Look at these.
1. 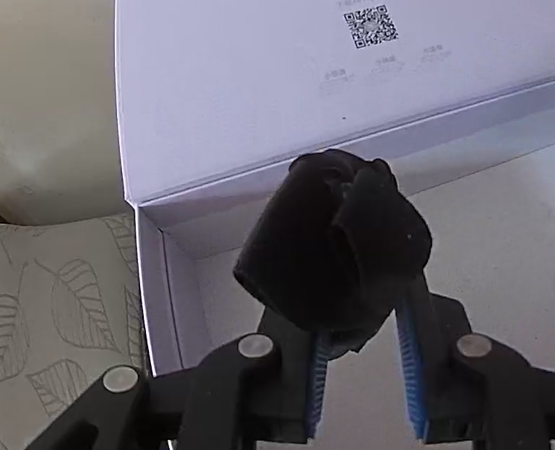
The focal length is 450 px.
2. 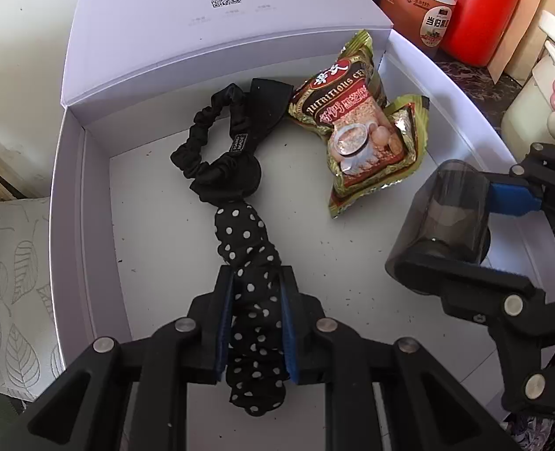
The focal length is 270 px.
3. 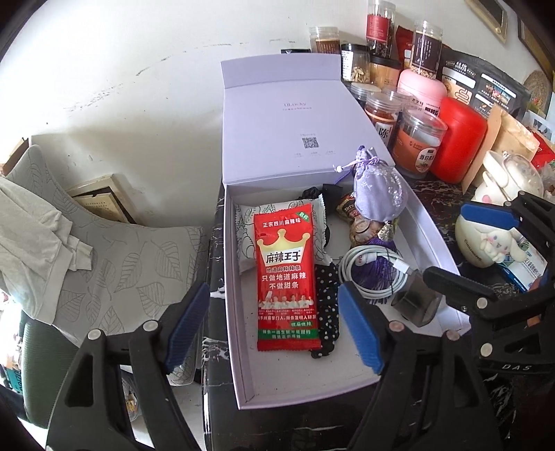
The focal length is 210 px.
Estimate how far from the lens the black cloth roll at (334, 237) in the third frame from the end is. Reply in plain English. The black cloth roll at (334, 237) in the third frame from the end has a depth from the camera of 3.0in.
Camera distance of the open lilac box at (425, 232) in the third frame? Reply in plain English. The z-distance from the camera to the open lilac box at (425, 232) in the third frame is 8.1in.
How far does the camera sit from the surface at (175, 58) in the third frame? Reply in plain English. The camera's distance to the surface at (175, 58) in the third frame comes out to 12.8in.
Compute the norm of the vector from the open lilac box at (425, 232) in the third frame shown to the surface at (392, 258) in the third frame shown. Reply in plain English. The distance from the open lilac box at (425, 232) in the third frame shown to the surface at (392, 258) in the third frame shown is 2.5in.
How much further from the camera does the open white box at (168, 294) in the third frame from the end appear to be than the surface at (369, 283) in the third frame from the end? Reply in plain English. The open white box at (168, 294) in the third frame from the end sits deeper in the scene than the surface at (369, 283) in the third frame from the end, by 3.6in.
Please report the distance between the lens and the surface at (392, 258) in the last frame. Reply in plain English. The camera sees the surface at (392, 258) in the last frame at a depth of 7.6in.
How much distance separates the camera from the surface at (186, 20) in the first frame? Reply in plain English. Measured from the camera, the surface at (186, 20) in the first frame is 7.2in away.
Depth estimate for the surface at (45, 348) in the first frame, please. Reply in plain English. The surface at (45, 348) in the first frame appears at a camera distance of 20.6in.
